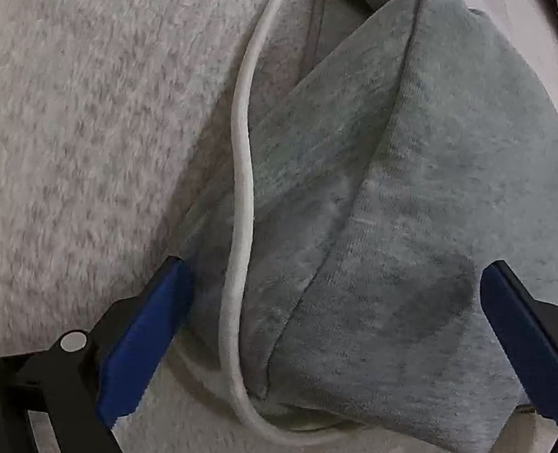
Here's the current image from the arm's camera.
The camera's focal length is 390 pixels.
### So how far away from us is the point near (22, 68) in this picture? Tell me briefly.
Close to 9.9 centimetres.

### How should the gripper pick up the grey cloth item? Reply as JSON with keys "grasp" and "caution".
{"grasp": "pinch a thick fold of the fabric between the fingers", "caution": "keep the loose cord from snagging on the gripper"}

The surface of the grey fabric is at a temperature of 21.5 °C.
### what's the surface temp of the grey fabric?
21.5 °C

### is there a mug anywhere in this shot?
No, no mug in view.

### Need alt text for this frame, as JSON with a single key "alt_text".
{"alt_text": "Gripper with blue finger pads over crumpled grey fabric with a pale cord, on a speckled, light-coloured textile surface"}

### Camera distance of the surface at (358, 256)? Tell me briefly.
Looks like 11.1 centimetres.

